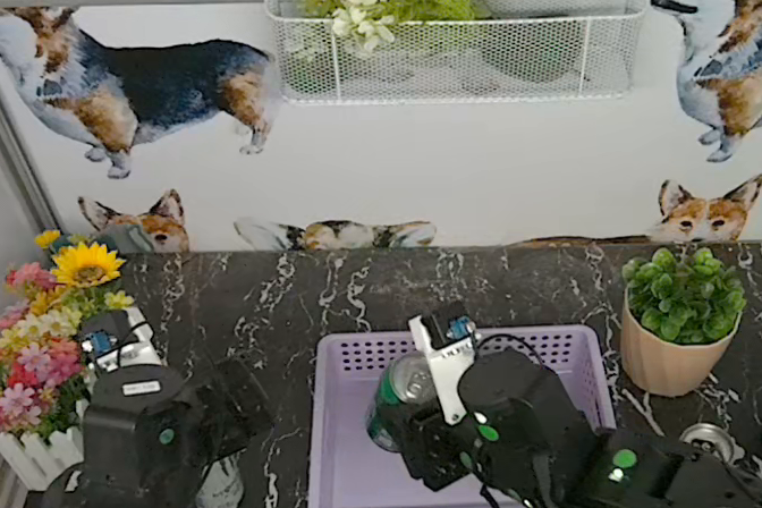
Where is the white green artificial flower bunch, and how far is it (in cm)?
(358, 9), 81.2 cm
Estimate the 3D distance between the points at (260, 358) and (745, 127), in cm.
71.8
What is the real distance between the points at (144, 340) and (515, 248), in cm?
70.8
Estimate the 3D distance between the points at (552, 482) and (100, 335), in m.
0.346
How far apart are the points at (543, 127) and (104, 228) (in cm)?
64.5
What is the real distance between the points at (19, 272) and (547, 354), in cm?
63.4
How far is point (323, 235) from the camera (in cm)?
125.9
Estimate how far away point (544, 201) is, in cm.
122.8
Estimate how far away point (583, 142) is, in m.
1.150
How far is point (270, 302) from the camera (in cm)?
118.6
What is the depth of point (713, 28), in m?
1.026
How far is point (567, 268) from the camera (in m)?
1.228
